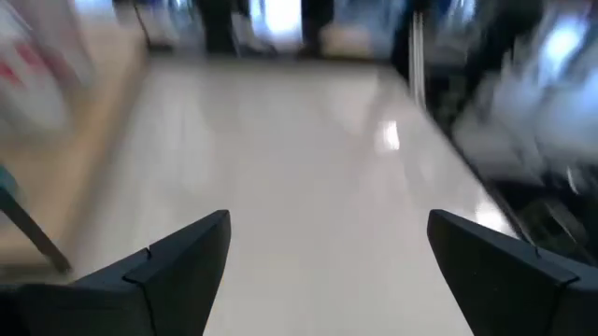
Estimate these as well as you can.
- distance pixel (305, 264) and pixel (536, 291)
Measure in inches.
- About 10.7 inches apart.
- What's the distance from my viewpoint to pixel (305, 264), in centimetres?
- Pixel (305, 264) sits about 32.1 centimetres away.
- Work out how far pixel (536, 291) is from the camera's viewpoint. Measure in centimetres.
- The camera is 6.4 centimetres from pixel (536, 291).
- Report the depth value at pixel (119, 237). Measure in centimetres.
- That's 30.3 centimetres.
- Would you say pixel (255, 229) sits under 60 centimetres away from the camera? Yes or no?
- Yes.
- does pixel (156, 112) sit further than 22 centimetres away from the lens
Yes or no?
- Yes.
